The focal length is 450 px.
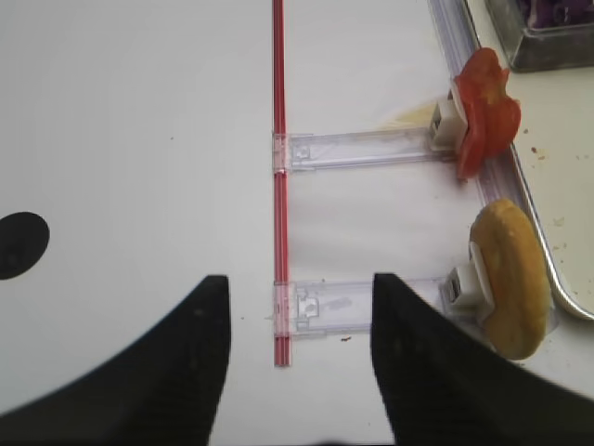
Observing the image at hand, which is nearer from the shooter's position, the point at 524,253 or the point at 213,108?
the point at 524,253

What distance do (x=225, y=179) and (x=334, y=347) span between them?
16.5 cm

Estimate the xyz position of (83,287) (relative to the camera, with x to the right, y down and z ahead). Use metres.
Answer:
(-0.166, 0.066, 0.352)

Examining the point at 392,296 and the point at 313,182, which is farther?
the point at 313,182

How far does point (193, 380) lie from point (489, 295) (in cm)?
22.9

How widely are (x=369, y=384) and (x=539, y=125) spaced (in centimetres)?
25.6

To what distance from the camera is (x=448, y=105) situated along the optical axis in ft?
1.15

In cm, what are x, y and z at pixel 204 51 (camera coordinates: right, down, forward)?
(-9.6, -15.3, 46.9)

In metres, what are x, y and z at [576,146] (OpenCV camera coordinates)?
(0.226, -0.045, 0.373)

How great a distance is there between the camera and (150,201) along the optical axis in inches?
15.18

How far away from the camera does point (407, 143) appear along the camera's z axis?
39.1 centimetres

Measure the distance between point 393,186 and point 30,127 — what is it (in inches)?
13.64

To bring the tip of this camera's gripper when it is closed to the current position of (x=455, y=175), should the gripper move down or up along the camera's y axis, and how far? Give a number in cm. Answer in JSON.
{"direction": "up", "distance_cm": 4.9}

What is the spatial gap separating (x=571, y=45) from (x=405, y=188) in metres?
0.19

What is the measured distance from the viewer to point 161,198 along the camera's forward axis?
0.39 metres

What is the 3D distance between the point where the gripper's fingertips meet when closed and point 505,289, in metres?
0.18

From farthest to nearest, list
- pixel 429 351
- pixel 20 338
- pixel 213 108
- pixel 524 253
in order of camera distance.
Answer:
pixel 213 108, pixel 20 338, pixel 524 253, pixel 429 351

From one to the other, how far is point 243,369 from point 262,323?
0.03 meters

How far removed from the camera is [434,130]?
14.33 inches

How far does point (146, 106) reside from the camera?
1.439 feet

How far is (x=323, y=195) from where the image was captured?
0.37 metres

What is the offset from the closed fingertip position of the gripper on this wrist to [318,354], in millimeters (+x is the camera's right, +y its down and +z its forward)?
(13, 77, 192)

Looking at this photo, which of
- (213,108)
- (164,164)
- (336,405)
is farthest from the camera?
(213,108)

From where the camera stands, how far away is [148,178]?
39.7cm

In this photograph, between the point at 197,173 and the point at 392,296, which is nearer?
the point at 392,296

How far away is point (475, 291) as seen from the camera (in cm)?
27.8

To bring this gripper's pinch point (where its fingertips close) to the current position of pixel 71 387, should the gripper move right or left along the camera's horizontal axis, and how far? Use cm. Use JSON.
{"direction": "left", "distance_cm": 3.4}
